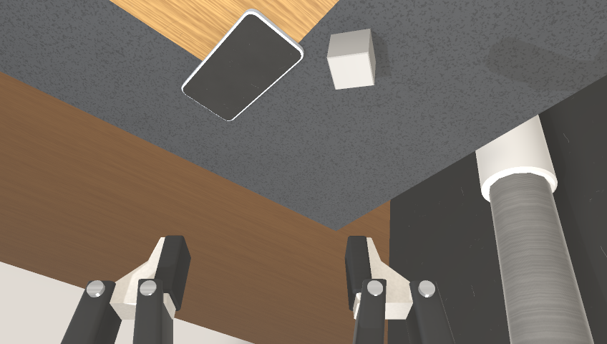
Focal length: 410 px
What is the separation between the fingertips and the phone @ (x=243, y=66)? Approximately 35.8 cm.
Must the end effector translate rightward to align with the cube @ (x=351, y=59)? Yes.
Tell me the sideways distance I'd have to cover to line up with the surface at (x=561, y=34). 25.6 cm right.
The surface at (x=411, y=123): left or right of the hand? Right.
Quick check: fingertips to the cube @ (x=351, y=59), along the approach axis, how far? Approximately 27.3 cm.
Along the tool's pointing axis, how far past the tip is the surface at (x=411, y=123)? Approximately 31.3 cm.
Camera distance of the surface at (x=561, y=34)? Approximately 38.8 cm.
How far is the surface at (x=406, y=65) from the end of the gripper fingers? Approximately 35.4 cm.
